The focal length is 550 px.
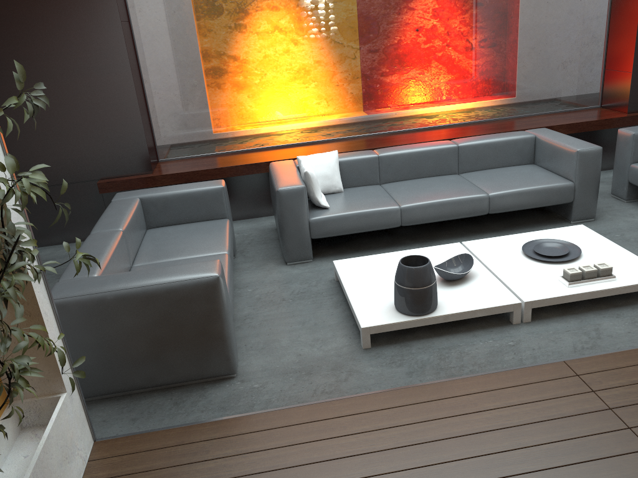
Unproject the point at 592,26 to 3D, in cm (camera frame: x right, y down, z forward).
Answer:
(295, -230, 597)

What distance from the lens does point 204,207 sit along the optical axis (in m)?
4.55

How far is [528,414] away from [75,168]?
176 inches

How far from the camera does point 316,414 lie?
280 cm

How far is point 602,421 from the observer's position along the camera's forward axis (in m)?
2.57

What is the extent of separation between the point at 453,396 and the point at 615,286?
4.59 feet

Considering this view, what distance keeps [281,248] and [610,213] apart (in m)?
2.96

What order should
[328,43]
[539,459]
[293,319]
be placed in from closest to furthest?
1. [539,459]
2. [293,319]
3. [328,43]

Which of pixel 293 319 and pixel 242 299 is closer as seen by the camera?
pixel 293 319

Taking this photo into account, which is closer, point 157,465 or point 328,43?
point 157,465

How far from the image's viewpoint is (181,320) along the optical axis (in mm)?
2957

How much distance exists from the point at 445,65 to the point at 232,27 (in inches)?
89.0

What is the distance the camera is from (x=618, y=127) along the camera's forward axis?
594 cm

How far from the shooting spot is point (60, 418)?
2404 mm

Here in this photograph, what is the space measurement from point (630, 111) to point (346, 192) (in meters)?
3.36

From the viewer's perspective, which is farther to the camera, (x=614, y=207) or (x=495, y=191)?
(x=614, y=207)

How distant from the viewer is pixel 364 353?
3.27 m

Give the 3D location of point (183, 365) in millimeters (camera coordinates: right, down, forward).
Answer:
(-751, 703, 3062)

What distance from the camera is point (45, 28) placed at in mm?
4793

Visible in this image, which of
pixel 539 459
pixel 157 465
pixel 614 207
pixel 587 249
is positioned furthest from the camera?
pixel 614 207

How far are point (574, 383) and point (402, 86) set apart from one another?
390cm

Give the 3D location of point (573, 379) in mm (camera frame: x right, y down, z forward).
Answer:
(1320, 729, 2866)

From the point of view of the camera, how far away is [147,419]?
9.53ft
